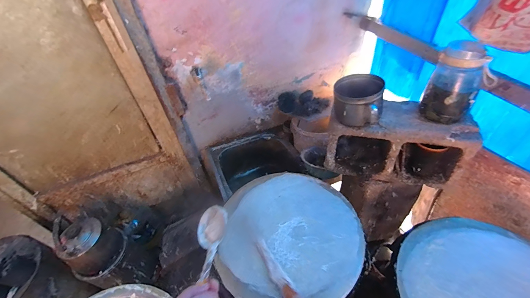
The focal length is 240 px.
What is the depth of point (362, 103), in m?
0.64
